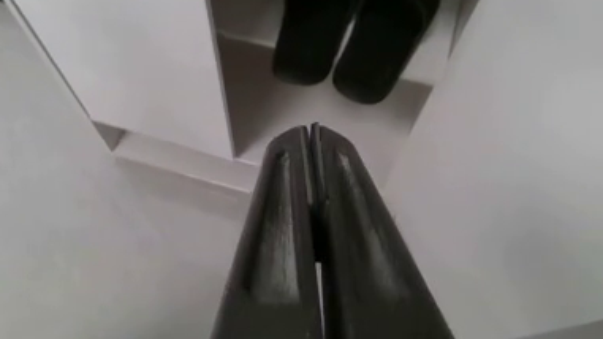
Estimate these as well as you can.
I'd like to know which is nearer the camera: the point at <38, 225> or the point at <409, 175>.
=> The point at <409, 175>.
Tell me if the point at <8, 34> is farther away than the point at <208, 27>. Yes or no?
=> Yes.
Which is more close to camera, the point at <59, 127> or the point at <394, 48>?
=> The point at <394, 48>.
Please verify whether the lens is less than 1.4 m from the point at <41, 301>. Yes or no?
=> Yes.
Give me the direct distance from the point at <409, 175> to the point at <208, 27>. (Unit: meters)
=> About 0.357 m.
